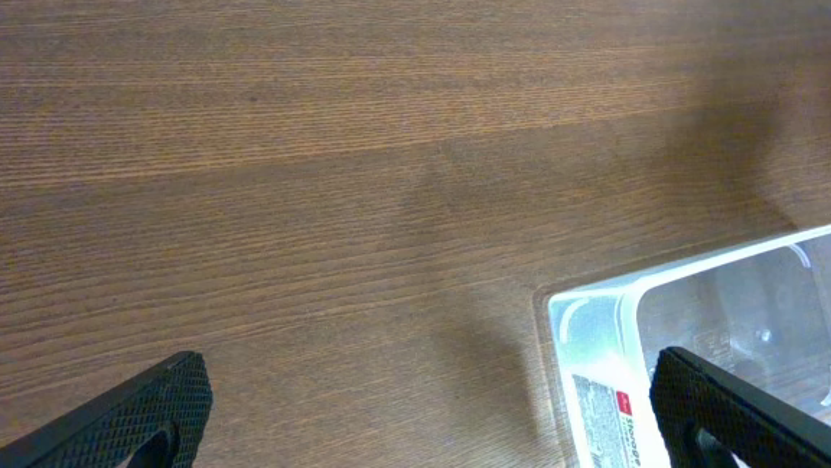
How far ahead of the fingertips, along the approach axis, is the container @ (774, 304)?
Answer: 26.4 centimetres
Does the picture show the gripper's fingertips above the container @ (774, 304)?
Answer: Nope
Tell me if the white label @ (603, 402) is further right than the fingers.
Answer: Yep
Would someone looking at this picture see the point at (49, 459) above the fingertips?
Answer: Nope
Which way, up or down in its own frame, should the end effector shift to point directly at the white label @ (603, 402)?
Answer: Down
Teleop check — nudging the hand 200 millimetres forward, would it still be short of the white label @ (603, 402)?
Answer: Nope
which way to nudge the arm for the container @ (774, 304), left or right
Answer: Right
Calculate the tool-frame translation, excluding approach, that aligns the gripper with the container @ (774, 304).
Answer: Right: 30.2 centimetres; down: 18.5 centimetres
